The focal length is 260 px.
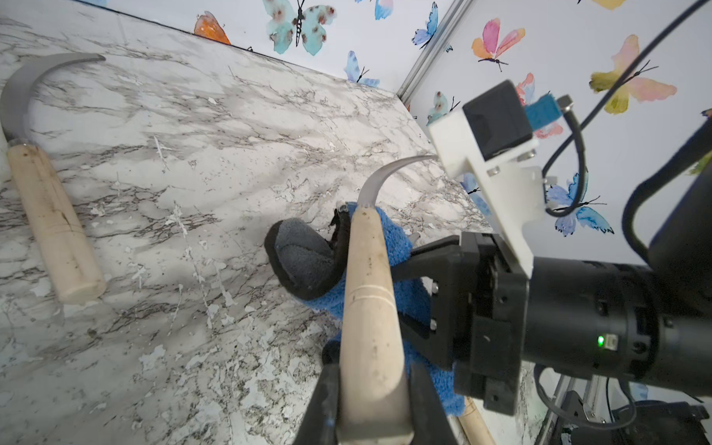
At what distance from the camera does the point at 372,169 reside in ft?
1.578

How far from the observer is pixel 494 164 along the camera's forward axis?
4.78 inches

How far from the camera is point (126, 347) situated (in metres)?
0.191

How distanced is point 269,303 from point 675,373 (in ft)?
0.872

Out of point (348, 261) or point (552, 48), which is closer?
point (348, 261)

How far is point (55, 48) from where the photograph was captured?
29.5cm

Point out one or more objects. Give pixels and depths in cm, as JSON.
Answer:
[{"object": "rag", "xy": [395, 240], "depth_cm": 16.8}]

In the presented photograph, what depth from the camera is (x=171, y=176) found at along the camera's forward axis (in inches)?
10.98

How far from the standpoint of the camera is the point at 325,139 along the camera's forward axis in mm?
457

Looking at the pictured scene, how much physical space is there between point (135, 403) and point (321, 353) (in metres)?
0.138

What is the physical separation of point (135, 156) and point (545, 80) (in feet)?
2.407

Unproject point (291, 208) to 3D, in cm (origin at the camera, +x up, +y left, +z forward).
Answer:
(1.6, 8.1, 33.6)

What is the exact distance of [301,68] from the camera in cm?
55.3

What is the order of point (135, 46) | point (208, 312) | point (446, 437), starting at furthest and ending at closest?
1. point (135, 46)
2. point (208, 312)
3. point (446, 437)

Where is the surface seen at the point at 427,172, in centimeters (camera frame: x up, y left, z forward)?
(10.6, -16.4, 59.3)

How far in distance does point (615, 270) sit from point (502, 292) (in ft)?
0.224

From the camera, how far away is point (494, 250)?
0.143 metres

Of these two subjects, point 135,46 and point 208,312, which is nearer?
point 208,312
